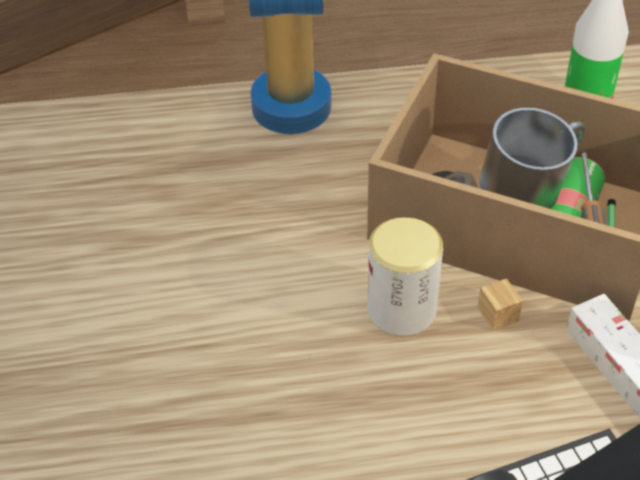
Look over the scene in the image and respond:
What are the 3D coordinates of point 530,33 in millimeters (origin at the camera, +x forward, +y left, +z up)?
(2539, -483, 474)

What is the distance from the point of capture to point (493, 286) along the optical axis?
3.808ft

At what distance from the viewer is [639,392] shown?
1072mm

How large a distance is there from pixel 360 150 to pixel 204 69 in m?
1.189

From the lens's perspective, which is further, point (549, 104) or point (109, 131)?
point (109, 131)

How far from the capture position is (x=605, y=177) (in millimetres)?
1301

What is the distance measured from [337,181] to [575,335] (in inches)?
13.48

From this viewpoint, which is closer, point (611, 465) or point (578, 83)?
point (611, 465)

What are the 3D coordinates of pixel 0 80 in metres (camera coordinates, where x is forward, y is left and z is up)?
(2.458, 0.710, 0.354)

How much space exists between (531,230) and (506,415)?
0.627 feet

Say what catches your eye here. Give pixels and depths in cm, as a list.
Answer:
- mug [531, 148]: 123.8 cm

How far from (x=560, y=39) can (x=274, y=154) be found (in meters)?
1.362

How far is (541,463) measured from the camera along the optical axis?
3.406 ft

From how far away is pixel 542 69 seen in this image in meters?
1.453

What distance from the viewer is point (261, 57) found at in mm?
2497

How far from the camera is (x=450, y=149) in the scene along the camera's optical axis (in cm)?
134.9

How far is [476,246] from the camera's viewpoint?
1188mm

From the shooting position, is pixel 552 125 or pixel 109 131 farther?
pixel 109 131
